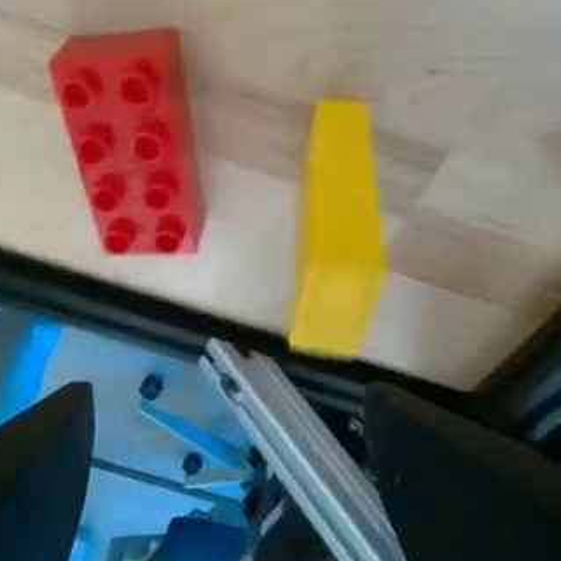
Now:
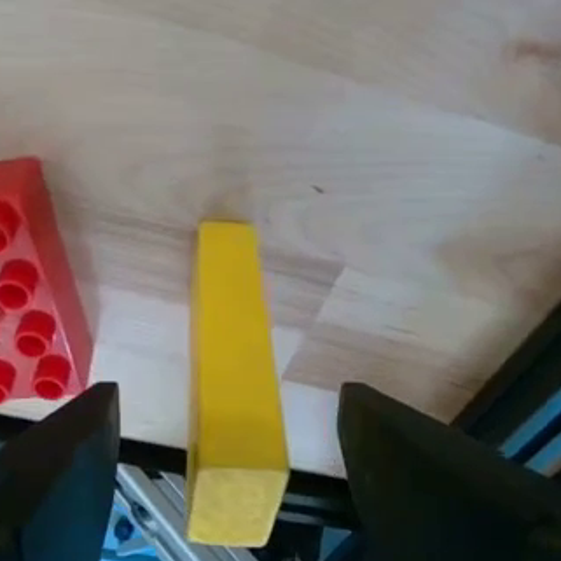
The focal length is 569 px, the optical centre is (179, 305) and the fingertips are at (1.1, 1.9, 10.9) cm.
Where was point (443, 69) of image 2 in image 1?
out of view
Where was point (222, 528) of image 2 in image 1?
[320, 328]
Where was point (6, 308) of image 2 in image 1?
[139, 163]
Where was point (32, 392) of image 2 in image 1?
[152, 245]
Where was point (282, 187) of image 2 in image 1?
[399, 67]
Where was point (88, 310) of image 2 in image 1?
[205, 180]
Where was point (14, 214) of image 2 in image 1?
[157, 74]
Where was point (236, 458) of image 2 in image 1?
[340, 260]
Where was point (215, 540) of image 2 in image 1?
[310, 343]
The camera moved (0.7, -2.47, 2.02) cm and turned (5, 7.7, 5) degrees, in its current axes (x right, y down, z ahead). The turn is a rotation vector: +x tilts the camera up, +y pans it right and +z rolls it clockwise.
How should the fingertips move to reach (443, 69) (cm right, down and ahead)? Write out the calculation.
Match in image 1: out of view, so can't triangulate
Estimated depth ≈ 12.3 cm
Right of the camera = (x - centre x) · depth / focal length = (443 - 179) · 12.3 / 569 = 5.7 cm
Down from the camera = (y - centre y) · depth / focal length = (69 - 305) · 12.3 / 569 = -5.1 cm
From the fingertips = (right, down, depth) - fingertips = (5.7, -5.1, 12.3) - (1.1, 1.9, 10.9) = (4.6, -7.0, 1.4) cm
Would closing now pinch that exact spot? no
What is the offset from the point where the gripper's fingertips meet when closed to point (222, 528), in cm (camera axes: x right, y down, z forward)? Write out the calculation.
Match in image 1: (320, 328)
Lens distortion: small
Without the rotation = (320, 328) rotated by (-5, -7.7, -5) degrees = (245, 368)
Parallax in y = 368 - 528 = -160 px
Pixels from centre = 368 - 305 = 63 px
Depth = (focal length · move down - pixels from centre · move ahead) / parallax = (569 · (-2.47) - 63 · 2.02) / (-160) = (-1405.43 - 127.26) / (-160) = -1532.69 / (-160) = 9.6 cm
Right of the camera = (x - centre x) · depth / focal length = (222 - 179) · 9.6 / 569 = 0.7 cm
Down from the camera = (y - centre y) · depth / focal length = (528 - 305) · 9.6 / 569 = 3.8 cm
From the fingertips = (right, down, depth) - fingertips = (0.7, 3.8, 9.6) - (1.1, 1.9, 10.9) = (-0.4, 1.9, -1.3) cm
Would closing now pinch that exact spot? maybe
